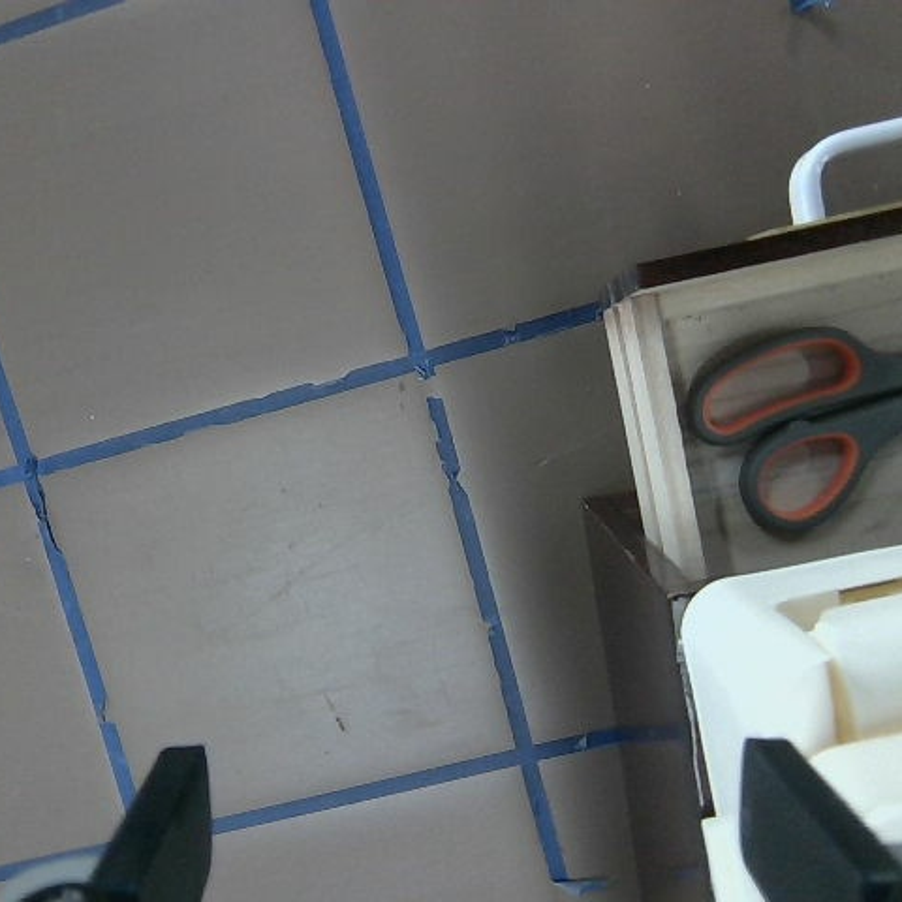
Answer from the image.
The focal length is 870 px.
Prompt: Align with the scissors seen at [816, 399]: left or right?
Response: Right, that's it.

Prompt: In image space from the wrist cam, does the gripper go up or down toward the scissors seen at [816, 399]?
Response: Go up.

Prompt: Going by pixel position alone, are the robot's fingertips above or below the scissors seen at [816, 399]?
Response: The robot's fingertips appear below the scissors seen at [816, 399] in the picture.

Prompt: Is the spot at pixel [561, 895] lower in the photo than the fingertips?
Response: Yes.

